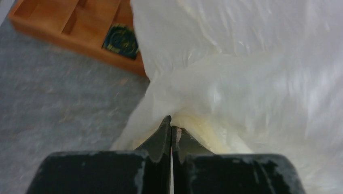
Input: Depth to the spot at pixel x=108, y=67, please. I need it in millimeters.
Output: Looks like 439 millimeters.
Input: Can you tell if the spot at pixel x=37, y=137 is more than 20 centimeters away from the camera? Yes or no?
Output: Yes.
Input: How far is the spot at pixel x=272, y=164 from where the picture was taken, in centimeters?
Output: Depth: 3.1 centimeters.
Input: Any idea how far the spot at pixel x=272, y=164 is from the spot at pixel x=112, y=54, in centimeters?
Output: Best guess: 41.9 centimeters.
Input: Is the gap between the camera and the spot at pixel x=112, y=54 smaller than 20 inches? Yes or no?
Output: Yes.
